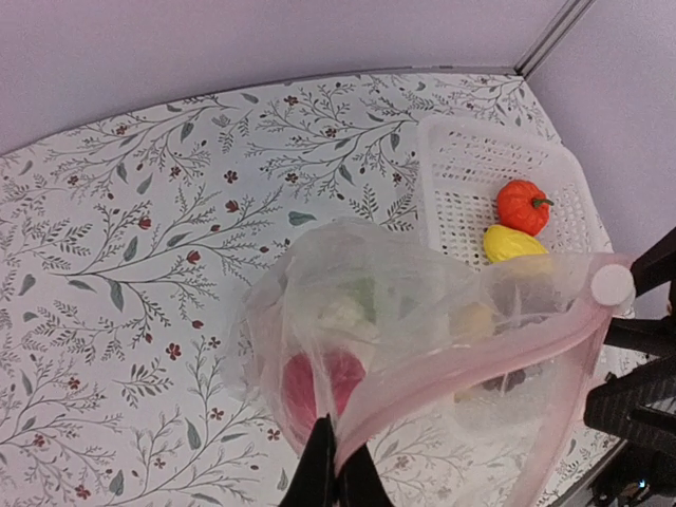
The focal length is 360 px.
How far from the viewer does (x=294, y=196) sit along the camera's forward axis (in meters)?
0.425

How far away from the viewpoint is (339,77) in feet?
1.651

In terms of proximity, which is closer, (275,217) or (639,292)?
(639,292)

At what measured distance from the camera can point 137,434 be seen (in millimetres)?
305

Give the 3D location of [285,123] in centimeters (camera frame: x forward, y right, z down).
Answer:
(45.7, -6.5, -16.8)

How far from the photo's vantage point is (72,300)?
33.1 cm

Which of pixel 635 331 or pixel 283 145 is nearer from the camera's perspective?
pixel 635 331

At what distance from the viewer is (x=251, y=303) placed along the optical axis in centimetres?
36.9

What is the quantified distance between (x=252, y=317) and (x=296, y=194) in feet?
0.509

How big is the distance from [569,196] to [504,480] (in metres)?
0.382

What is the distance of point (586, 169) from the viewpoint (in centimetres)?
59.3

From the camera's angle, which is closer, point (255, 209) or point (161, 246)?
point (161, 246)

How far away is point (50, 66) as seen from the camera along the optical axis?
0.295 metres

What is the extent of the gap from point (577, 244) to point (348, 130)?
1.151 ft

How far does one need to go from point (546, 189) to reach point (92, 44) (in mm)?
628

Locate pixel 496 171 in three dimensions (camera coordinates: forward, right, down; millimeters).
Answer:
(453, 223, -106)

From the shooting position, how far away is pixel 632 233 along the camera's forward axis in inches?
20.67
